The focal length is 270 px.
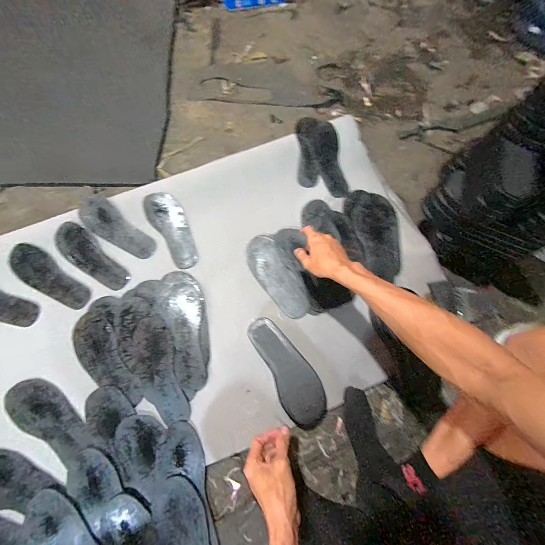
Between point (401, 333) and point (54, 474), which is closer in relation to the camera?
point (401, 333)

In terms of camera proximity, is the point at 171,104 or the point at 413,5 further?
the point at 413,5

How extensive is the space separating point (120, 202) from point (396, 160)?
33.40 inches

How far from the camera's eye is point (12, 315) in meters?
0.66

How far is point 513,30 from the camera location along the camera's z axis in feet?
3.00

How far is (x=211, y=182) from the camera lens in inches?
30.62

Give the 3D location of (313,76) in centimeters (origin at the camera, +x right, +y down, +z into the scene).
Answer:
(13.6, -65.4, 89.1)

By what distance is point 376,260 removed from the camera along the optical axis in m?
0.71

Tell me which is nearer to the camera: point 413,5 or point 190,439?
point 190,439

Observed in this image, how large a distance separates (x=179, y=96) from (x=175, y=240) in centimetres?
50.7

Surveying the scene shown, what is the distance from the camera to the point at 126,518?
0.54 m

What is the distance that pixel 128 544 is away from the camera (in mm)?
530

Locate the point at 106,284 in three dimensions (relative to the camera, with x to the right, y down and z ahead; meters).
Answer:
(-0.424, 0.032, 0.682)

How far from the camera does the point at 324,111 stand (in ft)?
2.82

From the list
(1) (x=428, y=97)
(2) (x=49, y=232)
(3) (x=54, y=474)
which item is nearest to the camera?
(3) (x=54, y=474)

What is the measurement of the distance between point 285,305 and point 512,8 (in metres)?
1.28

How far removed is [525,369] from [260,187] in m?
0.69

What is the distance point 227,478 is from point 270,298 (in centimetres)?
39.8

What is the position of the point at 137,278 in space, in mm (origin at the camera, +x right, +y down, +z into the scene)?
(-350, 16, 694)

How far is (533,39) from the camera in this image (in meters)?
0.86

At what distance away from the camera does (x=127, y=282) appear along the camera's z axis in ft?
2.26

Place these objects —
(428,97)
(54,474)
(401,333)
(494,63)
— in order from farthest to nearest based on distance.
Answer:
(494,63) > (428,97) > (54,474) > (401,333)

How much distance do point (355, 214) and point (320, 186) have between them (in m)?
0.13
